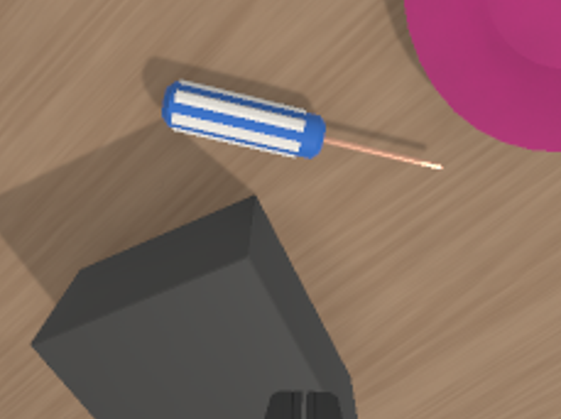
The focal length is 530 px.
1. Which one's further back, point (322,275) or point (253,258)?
point (322,275)
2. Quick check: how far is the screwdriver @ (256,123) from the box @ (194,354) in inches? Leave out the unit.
4.0
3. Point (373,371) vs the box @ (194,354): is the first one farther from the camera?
Yes
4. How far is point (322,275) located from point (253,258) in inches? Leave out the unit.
3.2
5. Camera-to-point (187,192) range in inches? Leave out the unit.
10.5
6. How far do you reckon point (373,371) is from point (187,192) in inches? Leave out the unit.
6.1
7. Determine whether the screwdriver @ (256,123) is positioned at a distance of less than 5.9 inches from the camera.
No
